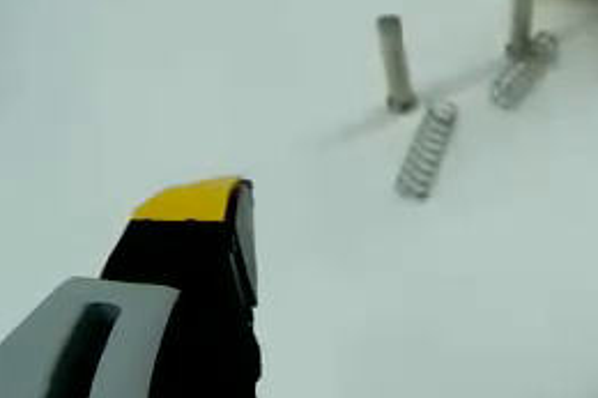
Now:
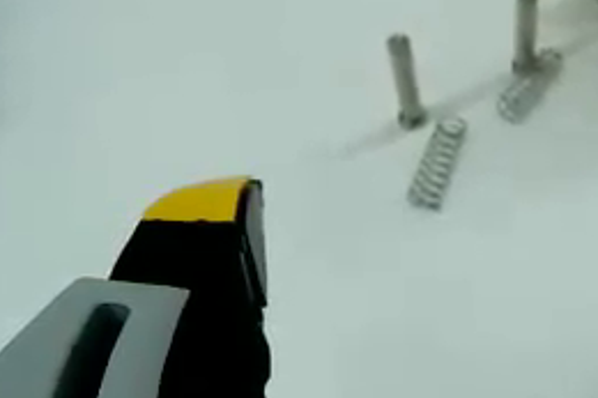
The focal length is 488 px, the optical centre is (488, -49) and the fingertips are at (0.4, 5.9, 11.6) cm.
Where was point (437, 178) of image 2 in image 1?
[426, 166]
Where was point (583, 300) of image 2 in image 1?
[577, 296]
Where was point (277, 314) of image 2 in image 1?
[264, 312]
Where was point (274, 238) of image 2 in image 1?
[263, 234]
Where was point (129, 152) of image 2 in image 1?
[117, 141]
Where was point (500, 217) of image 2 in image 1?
[491, 207]
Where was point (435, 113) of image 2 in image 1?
[426, 98]
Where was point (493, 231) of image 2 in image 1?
[484, 221]
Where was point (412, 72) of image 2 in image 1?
[403, 54]
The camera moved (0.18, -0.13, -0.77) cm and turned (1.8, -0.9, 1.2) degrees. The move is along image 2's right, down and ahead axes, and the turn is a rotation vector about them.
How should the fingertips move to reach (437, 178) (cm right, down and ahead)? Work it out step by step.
In image 1: (426, 166)
Lens distortion: too large to triangulate
Estimated depth ≈ 22.3 cm
Right of the camera ≈ -2.5 cm
Down from the camera ≈ 11.3 cm
From the fingertips = (right, down, depth) − fingertips = (-2.5, 11.3, 22.3) − (0.4, 5.9, 11.6) = (-2.9, 5.4, 10.7) cm
Between the fingers? no
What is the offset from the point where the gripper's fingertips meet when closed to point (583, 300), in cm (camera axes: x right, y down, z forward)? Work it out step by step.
In image 1: (577, 296)
Lens distortion: too large to triangulate
Estimated depth ≈ 16.6 cm
Right of the camera ≈ 4.0 cm
Down from the camera ≈ 14.8 cm
From the fingertips = (right, down, depth) − fingertips = (4.0, 14.8, 16.6) − (0.4, 5.9, 11.6) = (3.6, 8.9, 5.0) cm
Between the fingers? no
